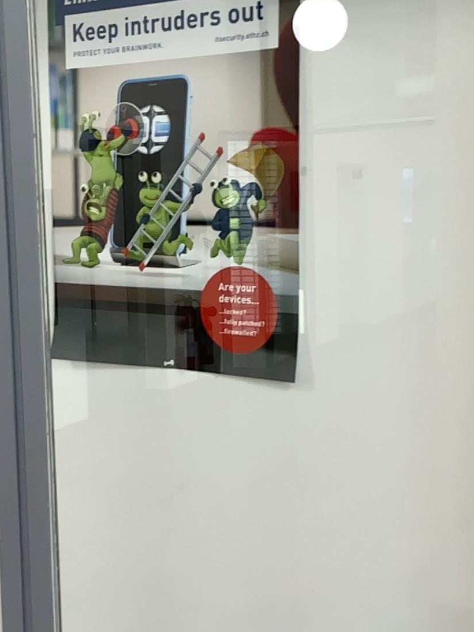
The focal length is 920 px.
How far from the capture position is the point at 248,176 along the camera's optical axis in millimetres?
1271

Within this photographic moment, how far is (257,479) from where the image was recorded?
52.3 inches

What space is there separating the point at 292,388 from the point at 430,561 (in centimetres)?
29

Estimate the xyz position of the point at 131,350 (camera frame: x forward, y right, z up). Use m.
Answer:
(1.40, -0.16, -0.05)

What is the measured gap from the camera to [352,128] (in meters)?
1.20

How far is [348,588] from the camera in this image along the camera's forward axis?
1286 millimetres

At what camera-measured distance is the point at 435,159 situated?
3.79 ft

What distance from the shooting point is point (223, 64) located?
50.0 inches

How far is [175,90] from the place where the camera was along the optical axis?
1.31m

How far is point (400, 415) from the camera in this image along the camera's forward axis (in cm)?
122

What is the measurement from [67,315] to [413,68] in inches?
25.5

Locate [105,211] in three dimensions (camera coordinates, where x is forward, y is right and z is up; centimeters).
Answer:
(139, -20, 16)

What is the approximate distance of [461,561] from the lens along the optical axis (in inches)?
47.7

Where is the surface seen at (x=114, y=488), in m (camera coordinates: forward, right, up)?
(1.45, -0.19, -0.27)
